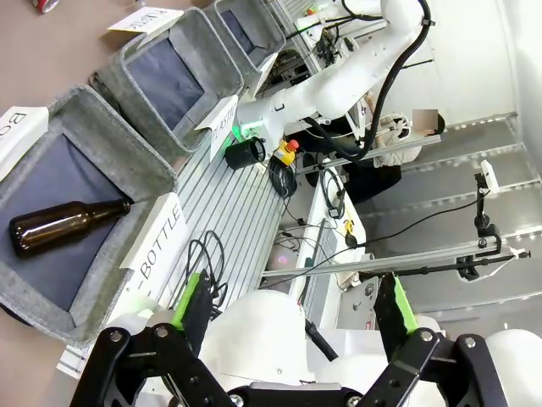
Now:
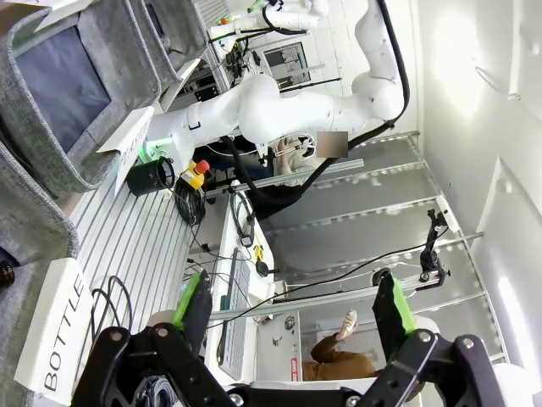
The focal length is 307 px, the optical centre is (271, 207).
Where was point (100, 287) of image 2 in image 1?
[198, 239]
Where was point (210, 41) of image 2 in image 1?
[297, 32]
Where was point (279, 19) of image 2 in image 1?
[359, 7]
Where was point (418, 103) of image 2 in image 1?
[513, 83]
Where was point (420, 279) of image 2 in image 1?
[479, 245]
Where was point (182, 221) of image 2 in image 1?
[275, 193]
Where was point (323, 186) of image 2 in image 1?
[425, 168]
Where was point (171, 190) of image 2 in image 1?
[265, 165]
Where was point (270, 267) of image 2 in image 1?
[360, 241]
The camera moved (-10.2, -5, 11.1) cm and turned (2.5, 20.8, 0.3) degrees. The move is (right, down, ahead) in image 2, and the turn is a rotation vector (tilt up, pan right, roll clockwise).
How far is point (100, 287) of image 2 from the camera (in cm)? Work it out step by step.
In image 1: (198, 239)
Lens distortion: too large to triangulate
Depth by eye ≈ 56.3 cm
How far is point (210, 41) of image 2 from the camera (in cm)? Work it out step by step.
In image 1: (297, 32)
Lens distortion: too large to triangulate
Depth by eye ≈ 153.4 cm
